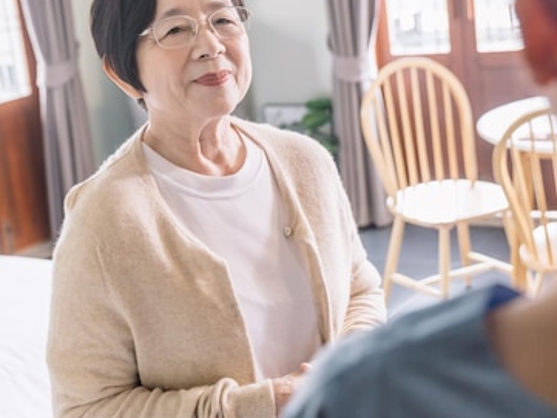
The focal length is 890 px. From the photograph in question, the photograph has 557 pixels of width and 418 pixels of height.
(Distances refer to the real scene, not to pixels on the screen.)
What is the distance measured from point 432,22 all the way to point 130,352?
3.65m

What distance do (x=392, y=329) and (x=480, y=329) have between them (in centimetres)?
4

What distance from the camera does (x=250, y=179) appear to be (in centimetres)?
120

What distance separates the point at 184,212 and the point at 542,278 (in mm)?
1755

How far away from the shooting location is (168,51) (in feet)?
3.66

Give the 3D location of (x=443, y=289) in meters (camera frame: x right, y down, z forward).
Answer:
(0.58, 0.28, 3.20)

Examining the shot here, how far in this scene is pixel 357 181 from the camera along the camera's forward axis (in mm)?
4540

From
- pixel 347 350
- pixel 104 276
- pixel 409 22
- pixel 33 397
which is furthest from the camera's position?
pixel 409 22

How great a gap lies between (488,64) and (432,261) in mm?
1006

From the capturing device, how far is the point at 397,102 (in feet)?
14.9

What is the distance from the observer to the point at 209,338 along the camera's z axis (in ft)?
3.49

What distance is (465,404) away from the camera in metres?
0.38

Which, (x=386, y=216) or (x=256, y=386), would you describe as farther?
(x=386, y=216)

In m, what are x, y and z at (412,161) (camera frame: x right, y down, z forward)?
(0.52, -0.19, 3.45)

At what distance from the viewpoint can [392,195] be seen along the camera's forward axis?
3297 mm

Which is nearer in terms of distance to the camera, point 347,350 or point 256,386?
point 347,350

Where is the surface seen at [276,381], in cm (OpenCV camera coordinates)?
(0, 20, 106)

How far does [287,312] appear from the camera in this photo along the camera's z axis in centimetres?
116

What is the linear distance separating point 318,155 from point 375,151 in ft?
6.74

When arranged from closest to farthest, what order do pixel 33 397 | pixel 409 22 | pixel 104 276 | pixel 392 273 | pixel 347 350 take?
1. pixel 347 350
2. pixel 104 276
3. pixel 33 397
4. pixel 392 273
5. pixel 409 22

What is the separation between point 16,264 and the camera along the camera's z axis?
8.69ft

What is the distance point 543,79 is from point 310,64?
4.44m

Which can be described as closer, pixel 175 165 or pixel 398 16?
pixel 175 165
